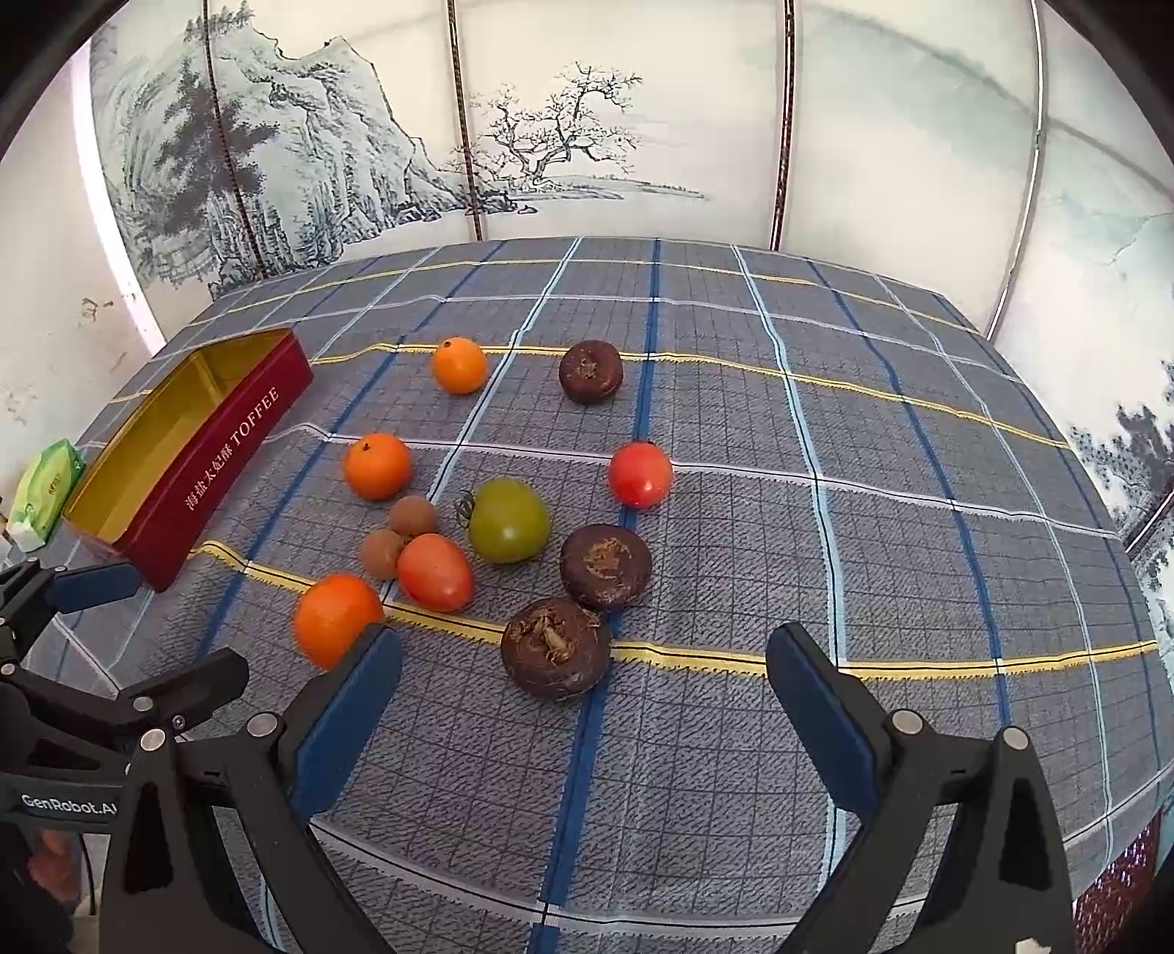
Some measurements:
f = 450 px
Please work out how wide the green tomato located at (508, 530) is. Roughly is fine. -> 37 mm
